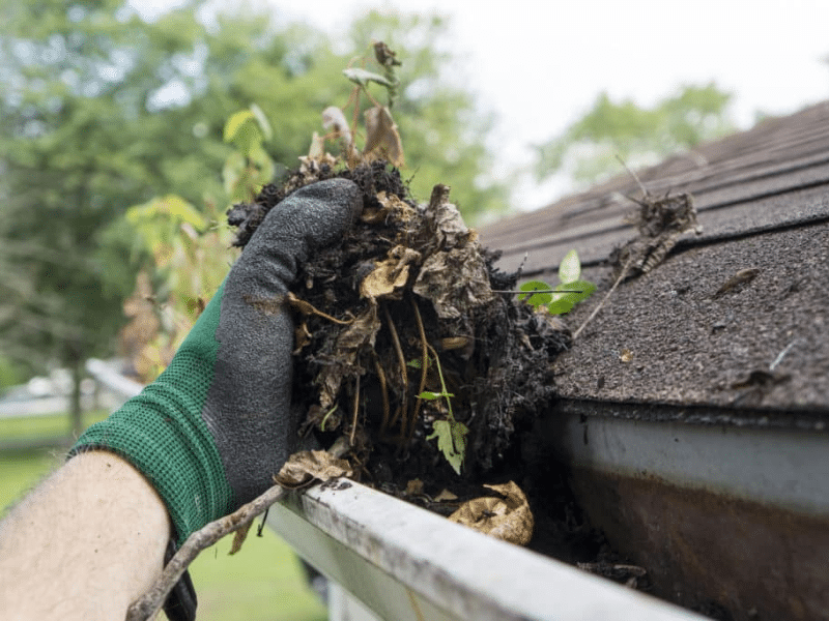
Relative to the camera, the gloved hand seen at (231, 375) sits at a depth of forty-four centimetres.
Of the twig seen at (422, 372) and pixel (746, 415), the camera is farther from the twig seen at (422, 372).
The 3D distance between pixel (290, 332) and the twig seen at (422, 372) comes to seven centimetres.
